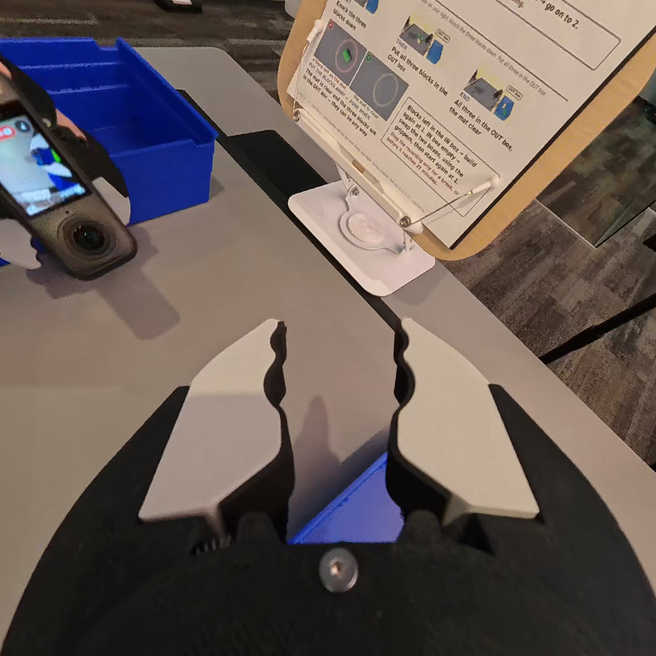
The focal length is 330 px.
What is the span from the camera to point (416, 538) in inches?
2.17

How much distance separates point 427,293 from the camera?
0.505 m

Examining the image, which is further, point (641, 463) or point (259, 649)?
point (641, 463)

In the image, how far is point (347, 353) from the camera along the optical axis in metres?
0.415

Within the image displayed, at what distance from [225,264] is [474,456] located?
0.418 metres

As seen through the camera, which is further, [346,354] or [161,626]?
[346,354]

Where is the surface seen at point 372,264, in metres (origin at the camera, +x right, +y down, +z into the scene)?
(0.070, -0.095, 0.504)

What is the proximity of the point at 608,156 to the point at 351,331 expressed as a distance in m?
4.476

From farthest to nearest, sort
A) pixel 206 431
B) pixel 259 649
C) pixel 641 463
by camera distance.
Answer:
pixel 641 463, pixel 206 431, pixel 259 649

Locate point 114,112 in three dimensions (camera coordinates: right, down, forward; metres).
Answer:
(-0.307, -0.309, 0.506)

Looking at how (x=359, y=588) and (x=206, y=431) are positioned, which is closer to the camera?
(x=359, y=588)

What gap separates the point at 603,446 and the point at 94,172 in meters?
0.660

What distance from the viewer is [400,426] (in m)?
0.079

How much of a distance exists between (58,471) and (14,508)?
3.4 cm

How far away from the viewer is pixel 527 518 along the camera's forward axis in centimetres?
5.8

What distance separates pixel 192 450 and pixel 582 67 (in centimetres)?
37.5

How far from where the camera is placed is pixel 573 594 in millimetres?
47

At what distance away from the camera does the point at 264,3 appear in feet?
9.561

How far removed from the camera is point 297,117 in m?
0.403

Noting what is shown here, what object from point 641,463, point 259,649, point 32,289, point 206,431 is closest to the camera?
point 259,649

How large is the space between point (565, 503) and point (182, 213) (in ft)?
1.670

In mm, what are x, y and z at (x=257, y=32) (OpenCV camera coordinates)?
(-509, -2182, 2567)

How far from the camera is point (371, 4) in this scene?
13.41 inches
